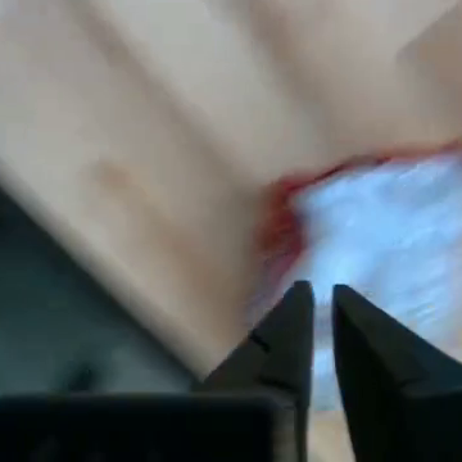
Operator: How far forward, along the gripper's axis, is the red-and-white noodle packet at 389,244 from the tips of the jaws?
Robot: 90 millimetres
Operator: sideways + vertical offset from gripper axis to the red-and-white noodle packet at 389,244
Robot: right: 41 millimetres, down: 21 millimetres
